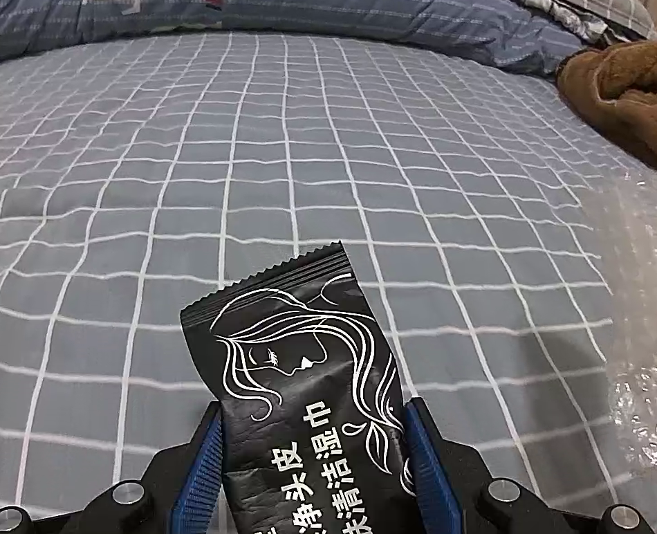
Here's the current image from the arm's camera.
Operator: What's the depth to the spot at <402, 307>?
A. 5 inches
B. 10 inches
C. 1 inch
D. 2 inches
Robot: B.
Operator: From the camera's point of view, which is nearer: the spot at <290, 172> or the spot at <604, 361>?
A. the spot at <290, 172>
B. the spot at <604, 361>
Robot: B.
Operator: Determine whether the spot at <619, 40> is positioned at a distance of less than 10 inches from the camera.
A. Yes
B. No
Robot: B.
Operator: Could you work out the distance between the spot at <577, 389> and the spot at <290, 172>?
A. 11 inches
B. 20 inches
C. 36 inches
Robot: A.
